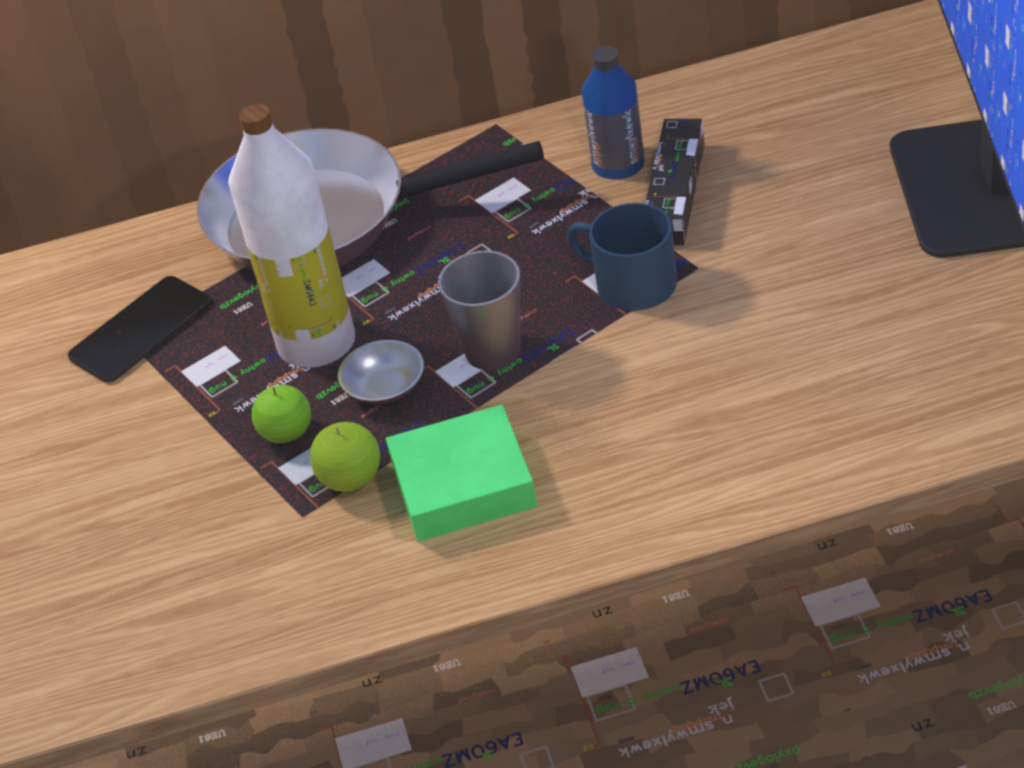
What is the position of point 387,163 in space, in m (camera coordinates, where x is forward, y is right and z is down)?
(2.442, -0.146, -0.258)

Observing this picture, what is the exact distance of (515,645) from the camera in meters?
2.835

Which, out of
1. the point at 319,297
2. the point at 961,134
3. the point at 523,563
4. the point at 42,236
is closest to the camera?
the point at 523,563

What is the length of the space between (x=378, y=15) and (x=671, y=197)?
55.9 centimetres

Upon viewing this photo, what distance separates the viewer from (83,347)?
2322 mm

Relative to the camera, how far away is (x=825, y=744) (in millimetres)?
2653

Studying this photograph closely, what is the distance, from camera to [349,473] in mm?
2080

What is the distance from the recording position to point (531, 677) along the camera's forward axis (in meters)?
2.792

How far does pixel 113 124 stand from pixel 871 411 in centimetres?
110.4

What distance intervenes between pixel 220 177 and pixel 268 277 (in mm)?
326

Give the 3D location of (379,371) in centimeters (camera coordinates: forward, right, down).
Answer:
(223.6, -14.2, -1.3)

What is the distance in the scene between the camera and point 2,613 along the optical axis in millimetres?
2065

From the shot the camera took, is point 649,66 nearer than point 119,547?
No

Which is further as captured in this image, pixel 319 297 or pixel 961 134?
pixel 961 134

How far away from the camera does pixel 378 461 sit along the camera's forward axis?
210.4cm

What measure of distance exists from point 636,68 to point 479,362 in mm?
770

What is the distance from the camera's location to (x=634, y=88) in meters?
2.359
